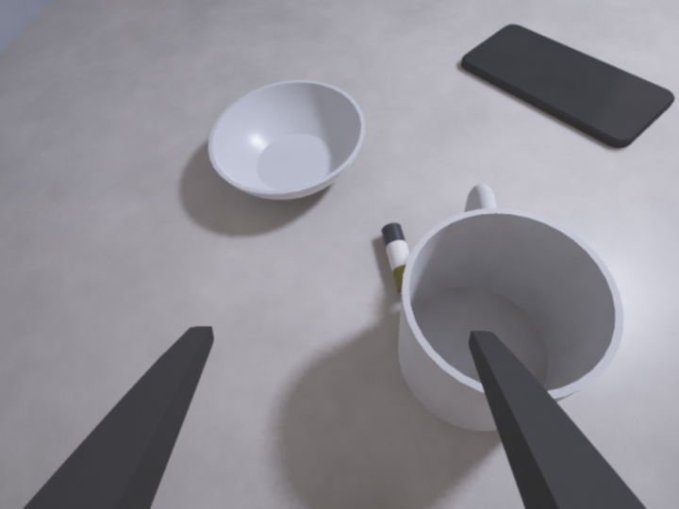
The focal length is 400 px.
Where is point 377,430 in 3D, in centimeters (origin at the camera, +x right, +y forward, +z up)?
(2.1, 22.6, -9.8)

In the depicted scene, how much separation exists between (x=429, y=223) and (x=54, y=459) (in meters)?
0.277

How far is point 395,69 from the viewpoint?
0.383 m

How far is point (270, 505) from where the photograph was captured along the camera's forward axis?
0.698 ft

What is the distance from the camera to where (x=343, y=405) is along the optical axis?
0.768 feet

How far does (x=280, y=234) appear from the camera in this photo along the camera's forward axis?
30.0cm

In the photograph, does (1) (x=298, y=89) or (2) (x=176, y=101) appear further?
(2) (x=176, y=101)

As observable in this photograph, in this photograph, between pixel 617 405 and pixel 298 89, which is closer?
pixel 617 405

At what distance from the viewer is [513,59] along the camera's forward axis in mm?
359

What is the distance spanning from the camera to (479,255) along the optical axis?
0.740 feet

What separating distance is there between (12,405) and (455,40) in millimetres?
464

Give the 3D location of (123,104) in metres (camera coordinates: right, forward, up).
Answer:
(-0.213, 0.399, 0.148)

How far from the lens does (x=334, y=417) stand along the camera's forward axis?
232 millimetres

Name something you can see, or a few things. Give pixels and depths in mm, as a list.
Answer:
- phone (569,85): 336 mm
- battery (396,252): 266 mm
- mug (508,298): 251 mm
- bowl (287,139): 344 mm

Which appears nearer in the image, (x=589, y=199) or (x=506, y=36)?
(x=589, y=199)

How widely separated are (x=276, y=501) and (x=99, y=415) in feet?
0.400

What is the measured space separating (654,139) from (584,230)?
10.8 centimetres

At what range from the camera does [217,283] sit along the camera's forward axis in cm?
28.4
